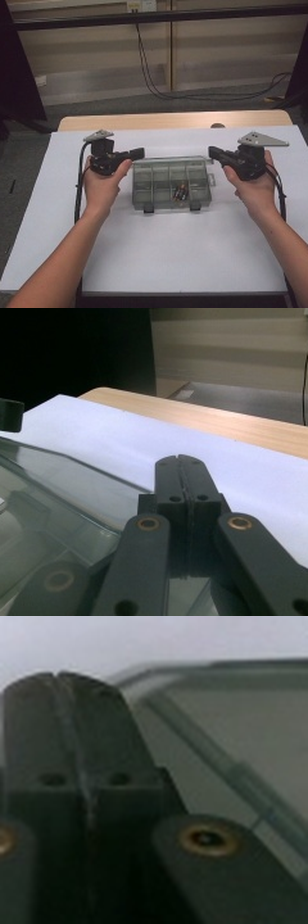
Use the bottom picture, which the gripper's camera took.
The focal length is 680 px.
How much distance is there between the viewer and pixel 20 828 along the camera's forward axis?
0.233ft

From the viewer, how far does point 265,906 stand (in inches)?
2.53

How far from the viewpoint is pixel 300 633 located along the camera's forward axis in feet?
1.707

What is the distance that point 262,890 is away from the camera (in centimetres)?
6.6

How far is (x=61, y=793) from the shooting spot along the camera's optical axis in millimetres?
77

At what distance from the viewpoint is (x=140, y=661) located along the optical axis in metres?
0.375

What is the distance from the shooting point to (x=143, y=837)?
7.6 centimetres

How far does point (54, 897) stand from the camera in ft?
0.253

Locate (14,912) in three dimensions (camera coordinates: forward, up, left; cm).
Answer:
(6.0, -1.2, 1.2)

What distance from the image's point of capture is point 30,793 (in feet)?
0.253
